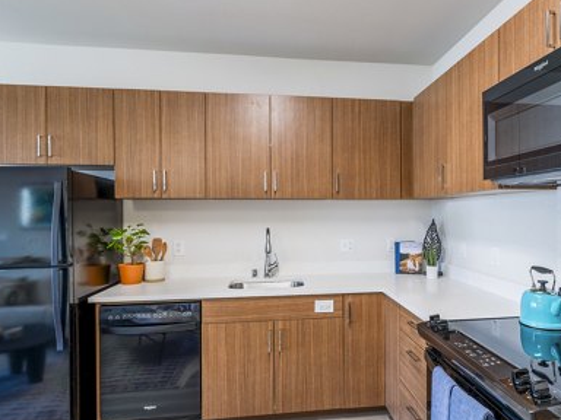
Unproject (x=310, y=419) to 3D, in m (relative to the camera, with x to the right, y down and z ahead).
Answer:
(0.20, 1.36, 2.60)

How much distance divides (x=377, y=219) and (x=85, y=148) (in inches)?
82.8

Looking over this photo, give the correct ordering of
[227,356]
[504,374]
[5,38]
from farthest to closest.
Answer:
[5,38], [227,356], [504,374]

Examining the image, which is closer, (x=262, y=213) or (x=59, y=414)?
(x=59, y=414)

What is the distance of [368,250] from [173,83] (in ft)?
6.34

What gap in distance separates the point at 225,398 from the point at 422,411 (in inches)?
48.5

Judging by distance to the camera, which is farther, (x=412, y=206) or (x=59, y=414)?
(x=412, y=206)

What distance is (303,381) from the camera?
8.33ft

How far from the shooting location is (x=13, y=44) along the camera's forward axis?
3115 mm

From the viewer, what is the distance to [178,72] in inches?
123

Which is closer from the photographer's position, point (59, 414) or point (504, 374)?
point (504, 374)

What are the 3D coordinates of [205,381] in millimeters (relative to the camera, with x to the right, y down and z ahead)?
(-442, 1042, 2528)

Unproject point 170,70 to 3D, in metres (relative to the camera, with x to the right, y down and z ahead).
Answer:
(-0.79, -1.02, 3.13)

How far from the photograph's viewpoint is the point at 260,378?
2.54 metres

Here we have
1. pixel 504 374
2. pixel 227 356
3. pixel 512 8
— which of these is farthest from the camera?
pixel 227 356

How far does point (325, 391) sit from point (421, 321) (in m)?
1.00

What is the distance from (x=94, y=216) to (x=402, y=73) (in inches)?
97.0

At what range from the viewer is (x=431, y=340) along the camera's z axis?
4.96 ft

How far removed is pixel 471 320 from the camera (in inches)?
65.8

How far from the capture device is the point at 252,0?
91.5 inches

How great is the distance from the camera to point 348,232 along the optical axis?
3.17 metres

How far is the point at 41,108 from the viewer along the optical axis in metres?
2.80

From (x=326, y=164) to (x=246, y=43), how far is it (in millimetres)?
1003
